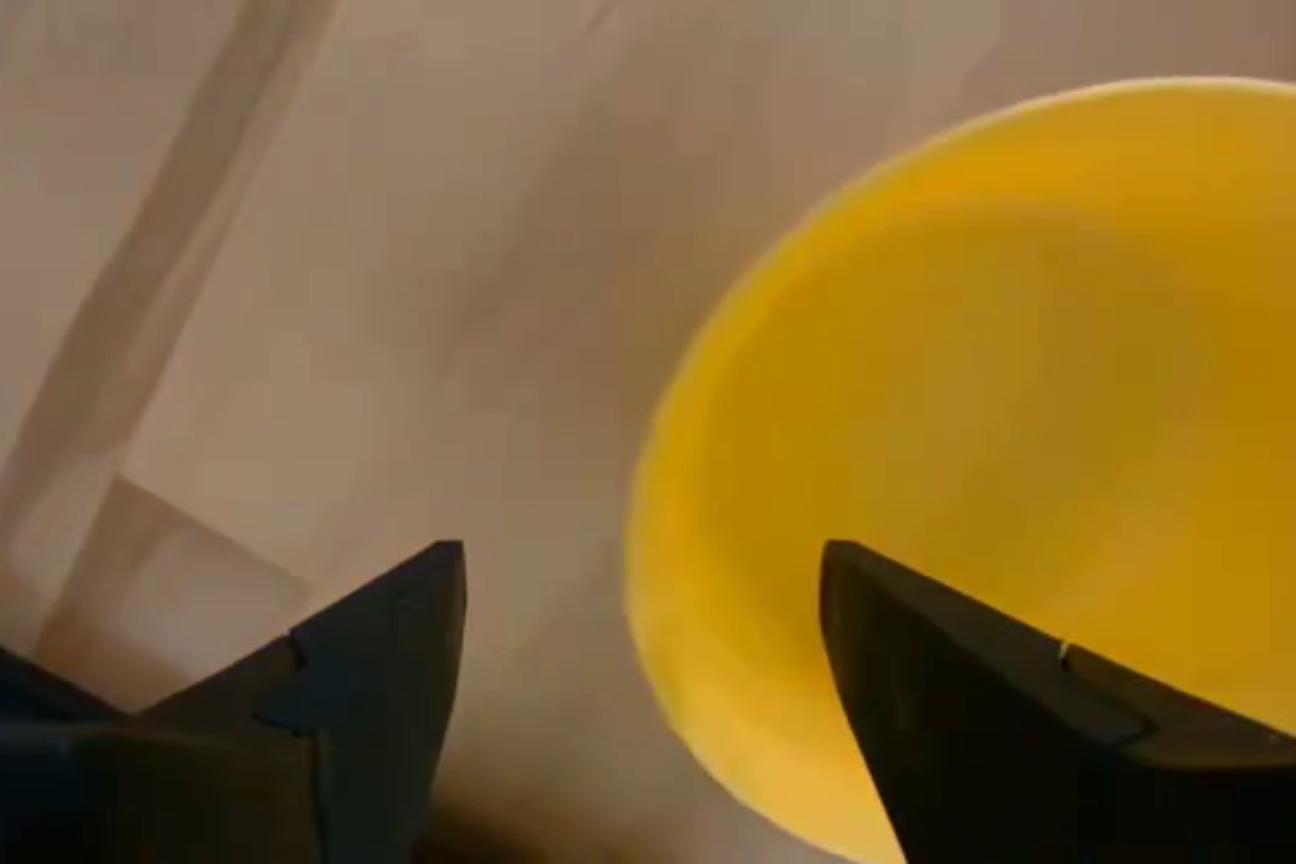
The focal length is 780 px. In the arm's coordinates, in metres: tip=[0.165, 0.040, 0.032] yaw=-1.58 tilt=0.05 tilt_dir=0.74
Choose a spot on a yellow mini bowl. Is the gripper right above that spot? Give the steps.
Yellow mini bowl: pixel (990, 387)
Spot straight below the gripper: (606, 452)
Offset right in the picture ≈ 0.070 m
Offset up in the picture ≈ 0.017 m
Picture right, in the arm's axes = (cos(yaw), sin(yaw)) = (cos(-1.58), sin(-1.58)) = (-0.009, -1.000)
Picture up, in the arm's axes = (-sin(yaw), cos(yaw)) = (1.000, -0.009)
Move = offset right × picture right + offset up × picture up = 0.070 × (-0.009, -1.000) + 0.017 × (1.000, -0.009) = (0.016, -0.070) m
Target = tip + move = (0.165, 0.040) + (0.016, -0.070) = (0.181, -0.030) m
Distance to move = √(0.016² + (-0.070)²) = 0.072 m
Lined up (within 0.02 m)? 0.072 ≥ 0.02, so no
